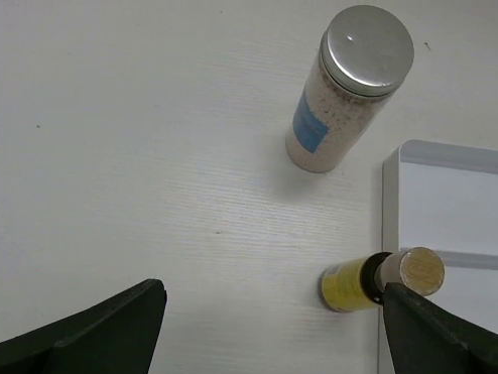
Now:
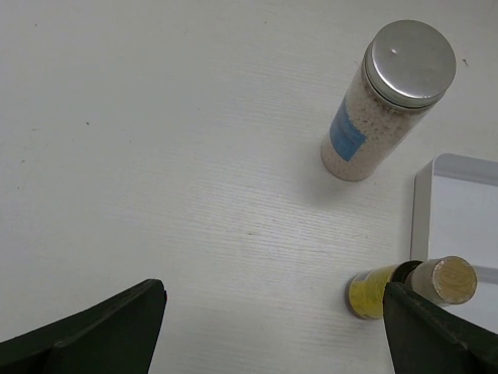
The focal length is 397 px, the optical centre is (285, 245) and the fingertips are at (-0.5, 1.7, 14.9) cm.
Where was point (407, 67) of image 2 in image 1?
[364, 54]
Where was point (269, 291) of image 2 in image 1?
[241, 290]
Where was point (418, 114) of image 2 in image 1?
[379, 102]
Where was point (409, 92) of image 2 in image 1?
[368, 80]
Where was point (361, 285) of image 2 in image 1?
[332, 279]
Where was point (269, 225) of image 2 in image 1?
[237, 222]
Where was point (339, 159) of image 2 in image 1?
[304, 151]
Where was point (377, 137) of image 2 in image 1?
[339, 128]
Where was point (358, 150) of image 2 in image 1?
[322, 141]
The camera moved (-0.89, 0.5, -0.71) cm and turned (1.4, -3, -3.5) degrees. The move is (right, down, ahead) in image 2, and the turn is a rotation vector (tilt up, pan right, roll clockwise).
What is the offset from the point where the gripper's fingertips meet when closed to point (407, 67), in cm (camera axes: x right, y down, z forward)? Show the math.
Match in image 1: (364, 54)
Lens distortion: small
Corrected for the turn = (364, 54) rotated by (-1.4, 3, 3.5) degrees = (396, 69)
Parallax in x = 396 - 407 = -11 px
Pixels from centre = 396 - 285 = 111 px
Depth = (focal length * move right - pixels from centre * move ahead) / parallax = (397 * (-0.89) - 111 * (-0.71)) / (-11) = (-353.33 - (-78.81)) / (-11) = -274.52 / (-11) = 25.0 cm
Right of the camera = (x - centre x) * depth / focal length = (407 - 285) * 25.0 / 397 = 7.7 cm
Down from the camera = (y - centre y) * depth / focal length = (67 - 245) * 25.0 / 397 = -11.2 cm
Offset = (right, down, depth) - fingertips = (7.7, -11.2, 25.0) - (-0.5, 1.7, 14.9) = (8.2, -12.9, 10.1) cm
Between the fingers? no
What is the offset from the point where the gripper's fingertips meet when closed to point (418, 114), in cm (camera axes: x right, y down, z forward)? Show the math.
Match in image 1: (379, 102)
Lens distortion: small
Corrected for the turn = (379, 102) rotated by (-1.4, 3, 3.5) degrees = (409, 118)
Parallax in x = 409 - 418 = -9 px, too small to triangulate
Depth by eye ≈ 26.6 cm
Right of the camera ≈ 9.0 cm
Down from the camera ≈ -8.9 cm
Offset = (right, down, depth) - fingertips = (9.0, -8.9, 26.6) - (-0.5, 1.7, 14.9) = (9.5, -10.6, 11.7) cm
Between the fingers? no
